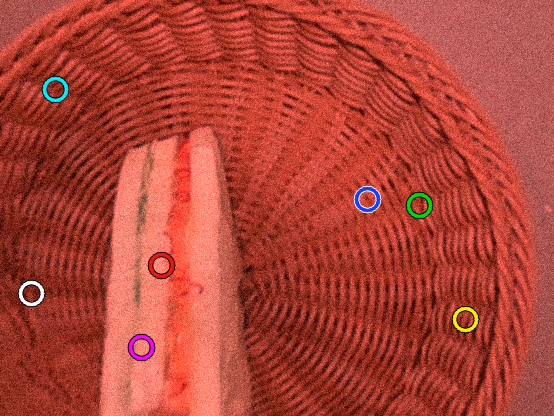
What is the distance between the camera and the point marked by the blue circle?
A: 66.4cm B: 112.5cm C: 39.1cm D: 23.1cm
C
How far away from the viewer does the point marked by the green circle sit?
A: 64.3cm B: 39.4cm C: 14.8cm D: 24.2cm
B
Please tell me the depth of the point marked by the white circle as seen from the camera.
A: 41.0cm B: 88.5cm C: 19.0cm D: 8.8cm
A
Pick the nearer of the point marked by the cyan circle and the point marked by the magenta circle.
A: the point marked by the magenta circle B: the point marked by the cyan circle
A
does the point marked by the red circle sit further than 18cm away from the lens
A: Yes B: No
A
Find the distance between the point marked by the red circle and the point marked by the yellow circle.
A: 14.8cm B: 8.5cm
A
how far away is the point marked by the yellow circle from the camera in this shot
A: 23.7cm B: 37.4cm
B
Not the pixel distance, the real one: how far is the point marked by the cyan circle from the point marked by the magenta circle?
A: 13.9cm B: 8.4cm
A
